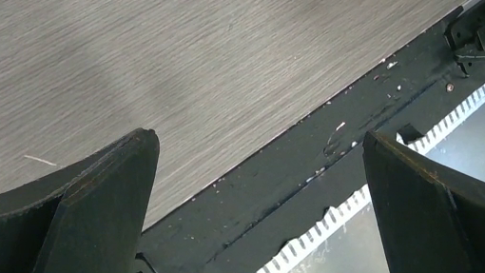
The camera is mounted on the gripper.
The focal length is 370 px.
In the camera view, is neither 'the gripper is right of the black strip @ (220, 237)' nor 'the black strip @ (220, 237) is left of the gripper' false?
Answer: yes
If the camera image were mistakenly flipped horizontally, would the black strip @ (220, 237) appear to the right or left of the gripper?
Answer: right
